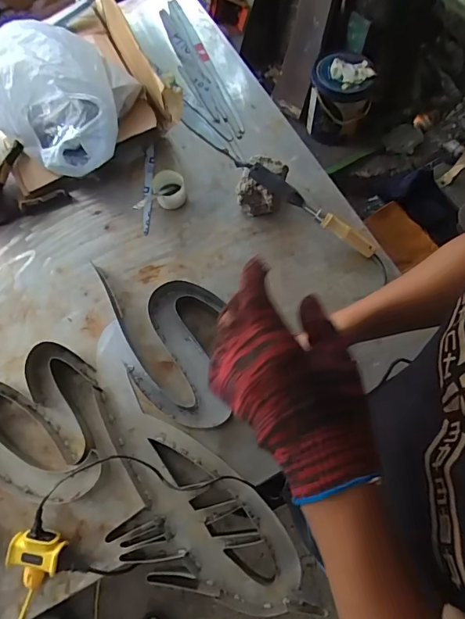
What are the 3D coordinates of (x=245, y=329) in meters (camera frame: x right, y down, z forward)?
(0.009, 0.014, 0.313)

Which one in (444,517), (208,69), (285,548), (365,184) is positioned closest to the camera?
(444,517)

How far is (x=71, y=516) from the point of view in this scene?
2.582ft

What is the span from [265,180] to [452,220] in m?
0.509

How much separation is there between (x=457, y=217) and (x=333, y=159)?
2.870 ft

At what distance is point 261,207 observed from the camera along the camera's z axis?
93.6 cm

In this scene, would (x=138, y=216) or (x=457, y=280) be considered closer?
(x=457, y=280)

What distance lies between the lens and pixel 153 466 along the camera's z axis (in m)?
0.789

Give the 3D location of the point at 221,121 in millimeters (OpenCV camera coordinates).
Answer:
(-27, -444, 1040)

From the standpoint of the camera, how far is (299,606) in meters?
0.683

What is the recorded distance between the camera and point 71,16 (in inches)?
45.08

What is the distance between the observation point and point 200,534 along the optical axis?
73.3 cm

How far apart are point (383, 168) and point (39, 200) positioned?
135.7cm

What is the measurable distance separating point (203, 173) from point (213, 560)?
778 millimetres

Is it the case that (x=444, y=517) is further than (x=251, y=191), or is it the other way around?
(x=251, y=191)

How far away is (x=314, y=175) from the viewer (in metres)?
1.042

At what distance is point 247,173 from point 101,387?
20.13 inches

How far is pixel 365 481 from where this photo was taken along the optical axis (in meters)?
0.274

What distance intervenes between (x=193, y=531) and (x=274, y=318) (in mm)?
574

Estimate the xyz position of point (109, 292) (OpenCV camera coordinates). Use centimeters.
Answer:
(-25.1, -3.4, 89.7)

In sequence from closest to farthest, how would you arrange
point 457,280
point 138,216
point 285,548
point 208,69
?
point 457,280 < point 285,548 < point 138,216 < point 208,69

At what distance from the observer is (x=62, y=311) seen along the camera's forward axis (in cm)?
89.7

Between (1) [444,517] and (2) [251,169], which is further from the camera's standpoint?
(2) [251,169]
